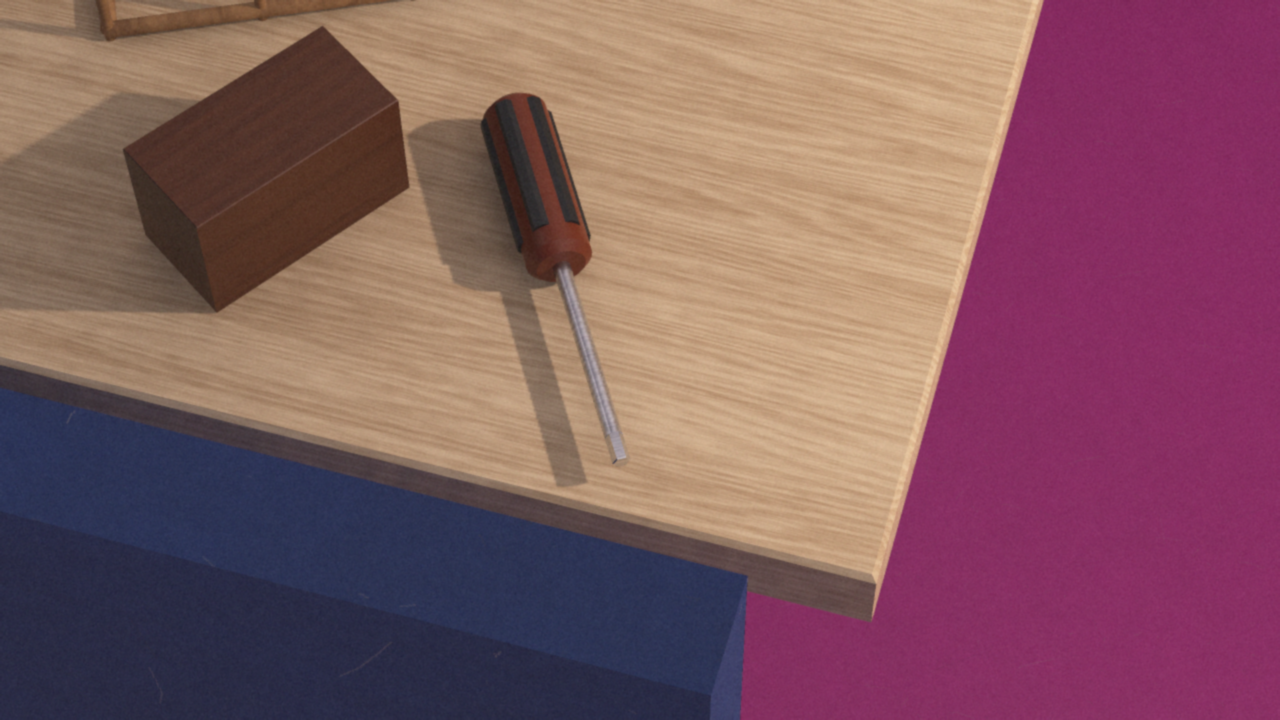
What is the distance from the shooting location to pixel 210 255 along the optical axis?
2.981 ft

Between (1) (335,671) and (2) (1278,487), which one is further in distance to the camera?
(2) (1278,487)

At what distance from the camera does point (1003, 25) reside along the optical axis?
3.285 ft

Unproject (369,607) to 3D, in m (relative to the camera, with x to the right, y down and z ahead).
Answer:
(-0.039, 0.036, 0.397)

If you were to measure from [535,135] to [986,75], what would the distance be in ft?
0.550

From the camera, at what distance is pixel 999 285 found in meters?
1.875

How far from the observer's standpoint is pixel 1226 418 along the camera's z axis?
1.815 m

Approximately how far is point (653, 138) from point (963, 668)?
32.04 inches

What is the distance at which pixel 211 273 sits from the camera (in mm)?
916

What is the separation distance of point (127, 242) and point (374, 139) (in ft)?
0.316

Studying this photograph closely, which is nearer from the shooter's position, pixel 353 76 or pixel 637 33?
pixel 353 76

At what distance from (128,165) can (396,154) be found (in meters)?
0.091

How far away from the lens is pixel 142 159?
908 mm

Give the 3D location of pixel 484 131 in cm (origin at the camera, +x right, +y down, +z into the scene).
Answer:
(-5.4, -7.9, 95.6)

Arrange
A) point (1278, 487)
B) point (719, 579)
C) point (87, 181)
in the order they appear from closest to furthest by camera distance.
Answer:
1. point (719, 579)
2. point (87, 181)
3. point (1278, 487)

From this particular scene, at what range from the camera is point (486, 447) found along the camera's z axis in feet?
2.966

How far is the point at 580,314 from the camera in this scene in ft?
3.000
